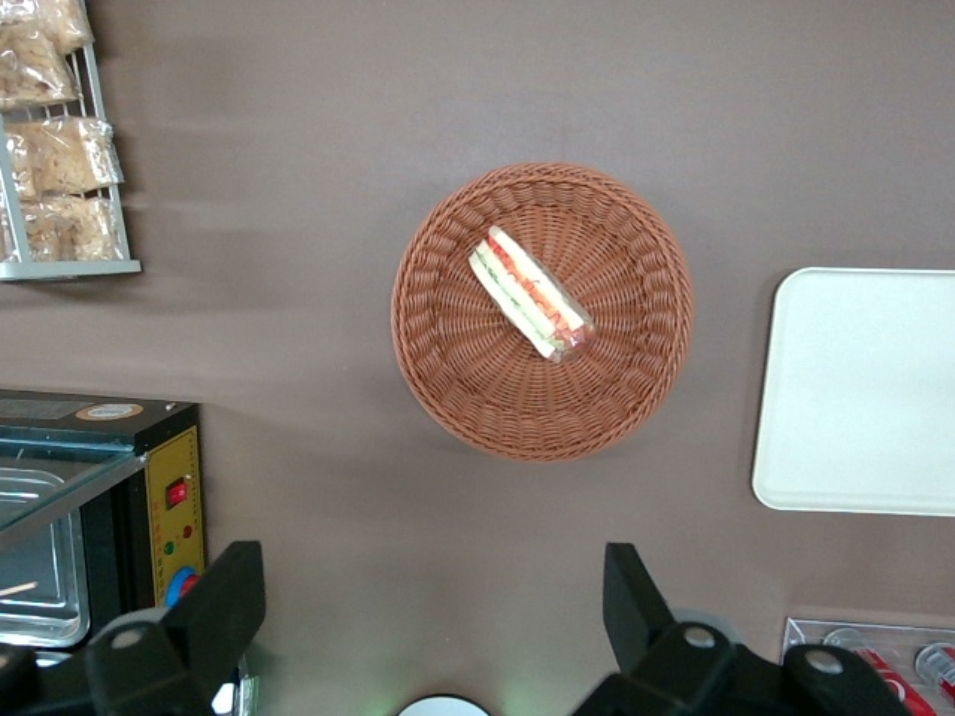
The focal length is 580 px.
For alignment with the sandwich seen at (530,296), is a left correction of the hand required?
no

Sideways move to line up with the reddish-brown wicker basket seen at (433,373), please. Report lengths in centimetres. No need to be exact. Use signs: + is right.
-4

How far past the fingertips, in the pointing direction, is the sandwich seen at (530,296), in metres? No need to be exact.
0.37

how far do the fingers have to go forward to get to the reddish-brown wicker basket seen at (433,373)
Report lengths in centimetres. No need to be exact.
44

